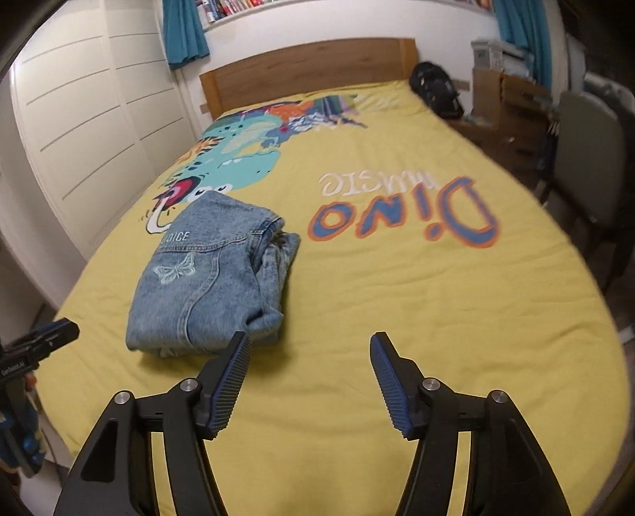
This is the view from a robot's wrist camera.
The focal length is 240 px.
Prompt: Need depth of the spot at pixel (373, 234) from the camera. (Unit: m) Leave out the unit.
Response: 0.379

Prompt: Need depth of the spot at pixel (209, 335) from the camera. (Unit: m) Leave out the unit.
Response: 0.225

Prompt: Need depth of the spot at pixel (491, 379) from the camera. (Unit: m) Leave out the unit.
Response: 0.194

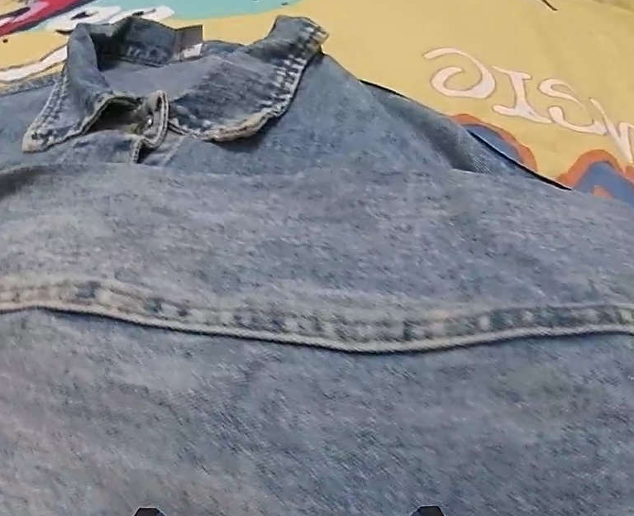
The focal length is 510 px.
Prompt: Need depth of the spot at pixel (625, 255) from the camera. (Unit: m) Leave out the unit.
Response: 0.156

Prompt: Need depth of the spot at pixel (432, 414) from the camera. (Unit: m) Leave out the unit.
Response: 0.125

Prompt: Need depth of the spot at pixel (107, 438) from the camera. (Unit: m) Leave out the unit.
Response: 0.118

